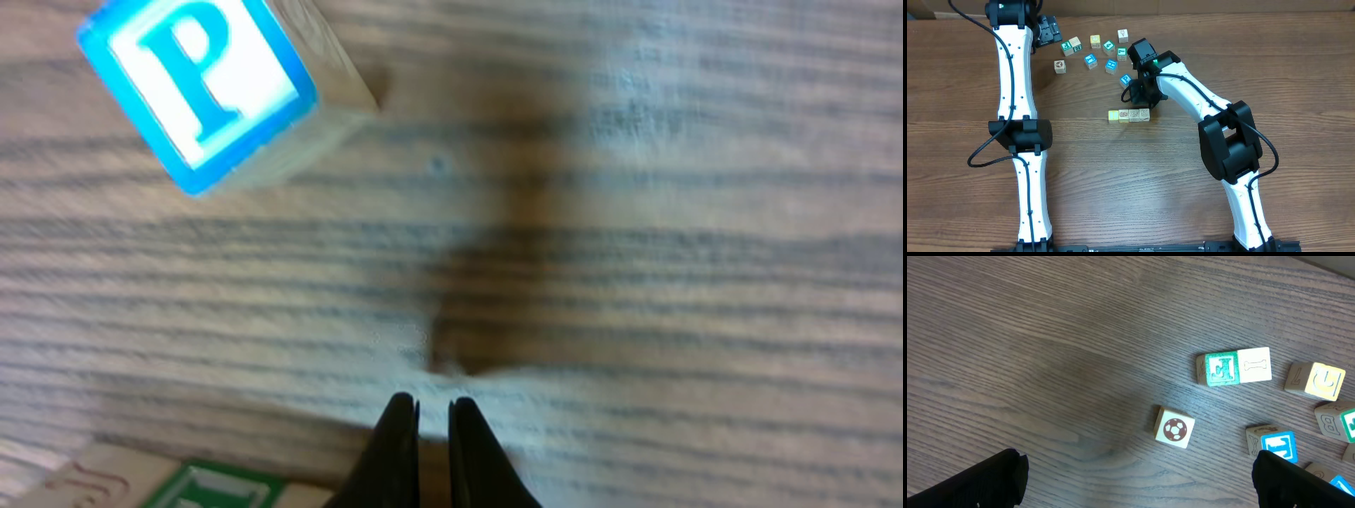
Q1. Determine whether the soccer-ball cube at (1173,428) is within 6.6 cm of the end-effector fingertips. Yes or no?
A1. No.

